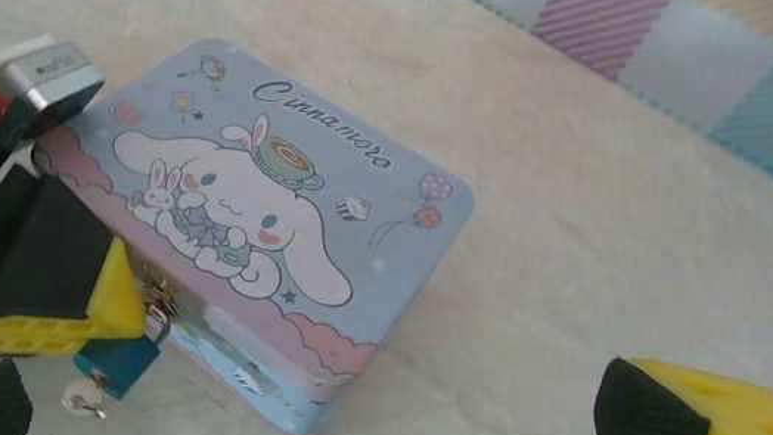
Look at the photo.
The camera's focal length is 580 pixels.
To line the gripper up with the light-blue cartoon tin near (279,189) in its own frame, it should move 1.2 cm to the left and 4.9 cm down.
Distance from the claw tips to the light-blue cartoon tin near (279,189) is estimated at 17.3 cm.
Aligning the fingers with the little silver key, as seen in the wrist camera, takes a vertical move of 9.7 cm down.
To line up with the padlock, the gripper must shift left.
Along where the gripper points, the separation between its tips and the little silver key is 8.7 cm.
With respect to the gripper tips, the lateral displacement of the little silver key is 8.3 cm to the left.
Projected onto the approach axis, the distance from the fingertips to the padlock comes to 10.0 cm.
